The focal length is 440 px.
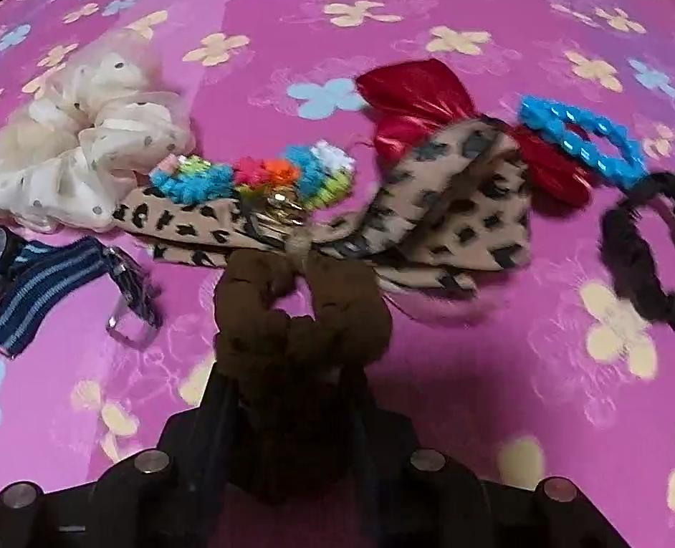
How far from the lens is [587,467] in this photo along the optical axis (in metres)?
0.113

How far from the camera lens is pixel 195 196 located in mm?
145

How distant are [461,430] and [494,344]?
0.031 meters

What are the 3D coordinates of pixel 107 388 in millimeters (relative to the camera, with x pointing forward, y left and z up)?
(133, 78, -40)

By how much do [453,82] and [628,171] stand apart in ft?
0.288

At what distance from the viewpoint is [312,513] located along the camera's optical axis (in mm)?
113

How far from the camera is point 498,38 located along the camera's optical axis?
0.234 metres

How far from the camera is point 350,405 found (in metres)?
0.104

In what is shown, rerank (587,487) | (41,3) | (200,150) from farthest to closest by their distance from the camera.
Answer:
1. (41,3)
2. (200,150)
3. (587,487)

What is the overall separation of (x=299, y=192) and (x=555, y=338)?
101mm

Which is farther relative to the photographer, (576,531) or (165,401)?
(165,401)

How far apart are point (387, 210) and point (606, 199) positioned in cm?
11.2

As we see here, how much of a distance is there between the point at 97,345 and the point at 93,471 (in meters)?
0.047

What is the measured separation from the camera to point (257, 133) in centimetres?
19.5

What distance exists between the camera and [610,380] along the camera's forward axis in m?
0.126

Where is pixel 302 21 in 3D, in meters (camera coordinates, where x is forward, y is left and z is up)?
(0.252, 0.018, 0.164)

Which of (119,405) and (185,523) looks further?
(119,405)

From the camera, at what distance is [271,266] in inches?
5.25

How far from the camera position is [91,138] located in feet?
0.519

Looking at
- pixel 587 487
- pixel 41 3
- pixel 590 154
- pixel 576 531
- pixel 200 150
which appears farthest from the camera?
pixel 41 3

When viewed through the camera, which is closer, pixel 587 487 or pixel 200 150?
pixel 587 487

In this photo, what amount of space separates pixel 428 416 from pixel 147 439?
0.088 meters

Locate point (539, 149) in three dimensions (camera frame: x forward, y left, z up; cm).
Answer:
(15.5, -8.0, 4.7)
